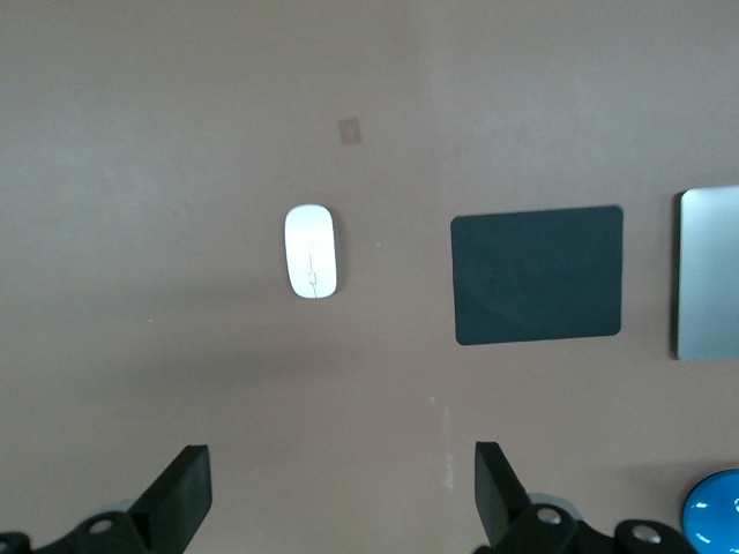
The white oval mouse located at (310, 253) lies at roughly 539 mm from the camera.
Relative to the camera, point (269, 322) sits at a depth of 568 mm.
The picture puts point (143, 465) at a depth of 608 mm.
